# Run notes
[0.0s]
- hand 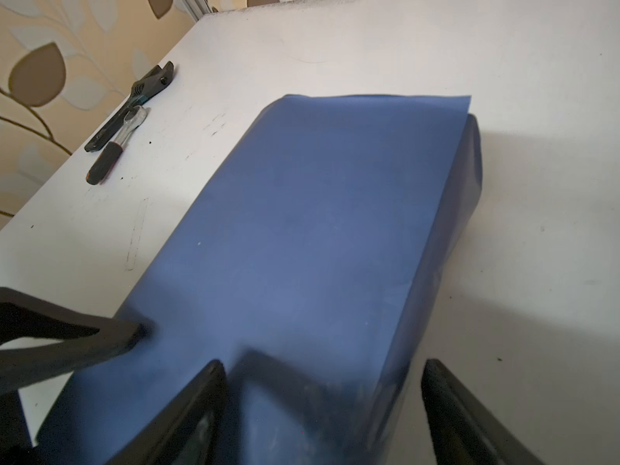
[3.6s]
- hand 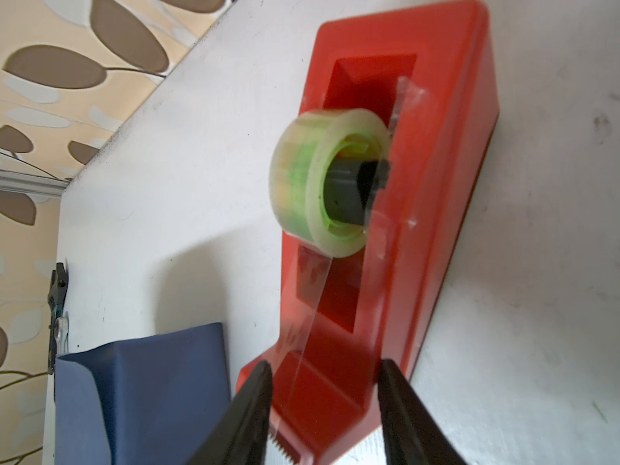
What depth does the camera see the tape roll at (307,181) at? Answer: ~7.3 centimetres
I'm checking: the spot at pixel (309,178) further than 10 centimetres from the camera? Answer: Nope
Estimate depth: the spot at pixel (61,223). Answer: ~62.9 centimetres
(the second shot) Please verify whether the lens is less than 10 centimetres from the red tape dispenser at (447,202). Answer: Yep
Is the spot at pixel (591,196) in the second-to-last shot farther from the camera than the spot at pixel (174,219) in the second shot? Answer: Nope
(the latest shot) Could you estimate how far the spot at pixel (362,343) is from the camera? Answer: ~9.3 centimetres
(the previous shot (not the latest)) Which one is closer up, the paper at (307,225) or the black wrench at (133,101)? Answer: The paper
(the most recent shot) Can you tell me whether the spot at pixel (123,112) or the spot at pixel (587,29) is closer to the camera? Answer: The spot at pixel (587,29)
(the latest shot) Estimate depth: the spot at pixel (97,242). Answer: ~46.1 centimetres
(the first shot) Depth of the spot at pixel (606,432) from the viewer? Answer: ~10.3 centimetres
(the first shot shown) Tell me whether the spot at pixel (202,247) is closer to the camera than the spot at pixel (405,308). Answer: Nope
